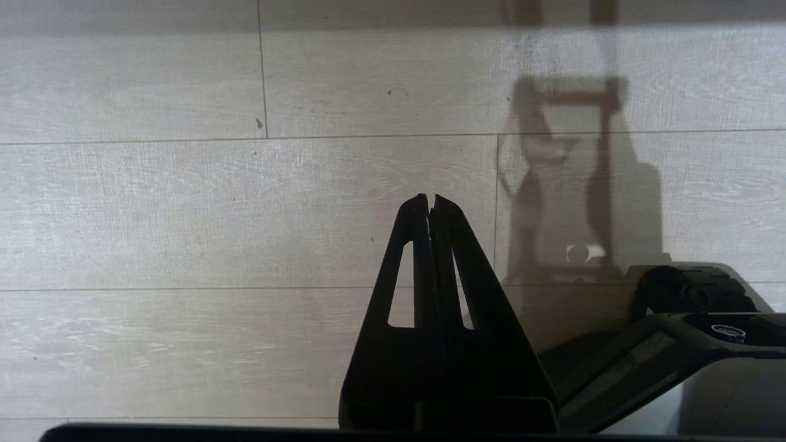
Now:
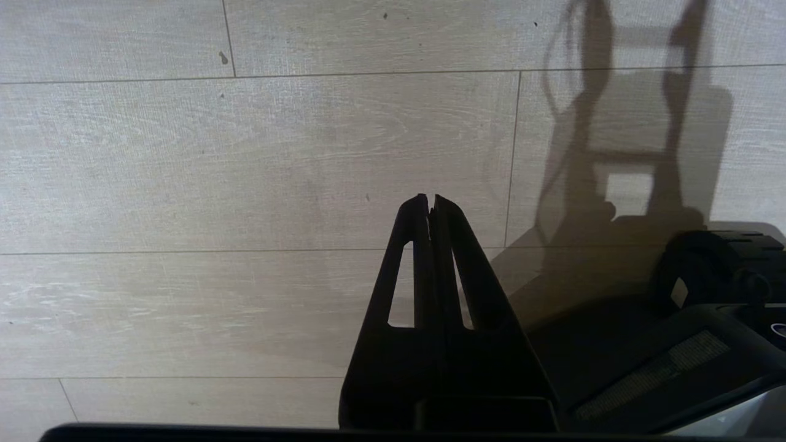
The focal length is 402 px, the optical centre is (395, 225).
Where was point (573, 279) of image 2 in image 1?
[557, 316]
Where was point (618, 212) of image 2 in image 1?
[590, 253]
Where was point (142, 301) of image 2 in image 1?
[162, 337]
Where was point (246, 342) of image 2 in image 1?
[254, 380]
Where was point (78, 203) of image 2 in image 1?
[120, 243]
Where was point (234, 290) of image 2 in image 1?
[248, 326]
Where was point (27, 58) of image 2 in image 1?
[103, 123]
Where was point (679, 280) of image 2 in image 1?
[648, 309]
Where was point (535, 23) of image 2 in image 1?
[508, 98]
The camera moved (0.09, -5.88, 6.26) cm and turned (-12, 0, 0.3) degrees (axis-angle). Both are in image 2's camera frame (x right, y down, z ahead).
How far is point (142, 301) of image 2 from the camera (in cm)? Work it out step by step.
In image 1: (162, 337)
Lens distortion: small
Corrected for the turn = (162, 337) rotated by (12, 0, -0.3) degrees = (171, 251)
Parallax in y = 251 - 301 = -50 px
Pixels from centre = 251 - 225 = 26 px
Depth = (focal length * move down - pixels from centre * move ahead) / parallax = (402 * (-5.88) - 26 * 6.26) / (-50) = (-2363.76 - 162.76) / (-50) = -2526.52 / (-50) = 50.5 cm
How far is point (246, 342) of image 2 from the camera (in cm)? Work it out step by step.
In image 1: (254, 380)
Lens distortion: small
Corrected for the turn = (254, 380) rotated by (12, 0, -0.3) degrees = (262, 290)
Parallax in y = 290 - 342 = -52 px
Pixels from centre = 290 - 225 = 65 px
Depth = (focal length * move down - pixels from centre * move ahead) / parallax = (402 * (-5.88) - 65 * 6.26) / (-52) = (-2363.76 - 406.9) / (-52) = -2770.66 / (-52) = 53.3 cm
